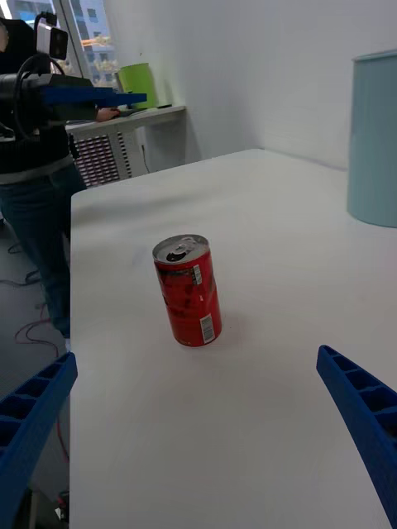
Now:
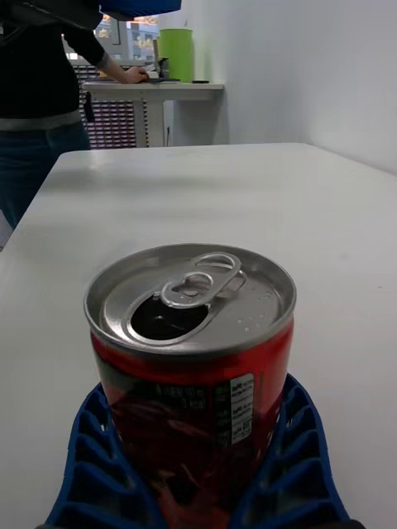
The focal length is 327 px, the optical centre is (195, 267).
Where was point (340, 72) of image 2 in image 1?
[269, 93]
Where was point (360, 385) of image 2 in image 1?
[270, 287]
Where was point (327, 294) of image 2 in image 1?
[259, 252]
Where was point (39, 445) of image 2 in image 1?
[131, 332]
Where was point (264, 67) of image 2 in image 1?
[214, 90]
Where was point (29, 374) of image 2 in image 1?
[115, 313]
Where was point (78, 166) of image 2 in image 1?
[89, 203]
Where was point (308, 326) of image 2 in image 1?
[248, 268]
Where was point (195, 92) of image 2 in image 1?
[161, 116]
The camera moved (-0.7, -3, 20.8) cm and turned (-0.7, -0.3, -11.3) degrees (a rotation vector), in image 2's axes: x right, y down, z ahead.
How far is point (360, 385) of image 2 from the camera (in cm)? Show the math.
Same point in image 1: (270, 287)
Lens distortion: small
Without the rotation = (270, 287) rotated by (0.7, 0.3, 11.3) degrees = (267, 298)
Parallax in x = 267 - 360 = -93 px
Pixels from centre = 267 - 195 = 72 px
Depth = (focal length * move right - pixels from centre * move ahead) / parallax = (327 * (-0.7) - 72 * 20.8) / (-93) = (-228.9 - 1497.6) / (-93) = -1726.5 / (-93) = 18.6 cm
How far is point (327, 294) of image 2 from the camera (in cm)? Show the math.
Same point in image 1: (259, 252)
Lens distortion: small
Without the rotation = (259, 252) rotated by (0.7, 0.3, 11.3) degrees = (263, 261)
Parallax in x = 263 - 327 = -64 px
Pixels from centre = 263 - 195 = 68 px
Depth = (focal length * move right - pixels from centre * move ahead) / parallax = (327 * (-0.7) - 68 * 20.8) / (-64) = (-228.9 - 1414.4) / (-64) = -1643.3 / (-64) = 25.7 cm
